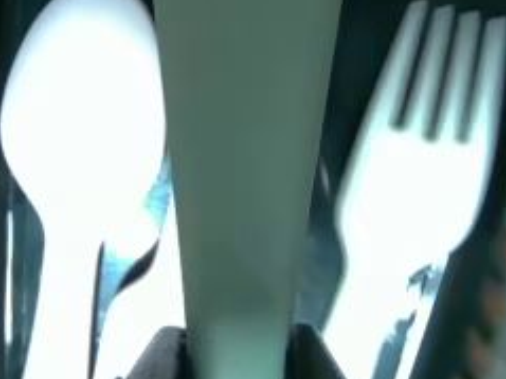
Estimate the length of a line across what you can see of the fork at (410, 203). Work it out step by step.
Real size ≈ 2.7 cm
Edge pixels: (343, 185), (476, 221)
Size in the image = sqrt((476 - 343)^2 + (221 - 185)^2) = 138 px
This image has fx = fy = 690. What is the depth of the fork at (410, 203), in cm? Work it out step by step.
Depth = focal length * real size / size in the image = 690 * 2.7 / 138 = 13.5 cm
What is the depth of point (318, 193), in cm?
14.3
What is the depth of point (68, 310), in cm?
15.3
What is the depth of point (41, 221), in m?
0.151
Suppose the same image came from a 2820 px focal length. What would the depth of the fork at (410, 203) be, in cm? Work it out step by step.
Depth = focal length * real size / size in the image = 2820 * 2.7 / 138 = 55.2 cm
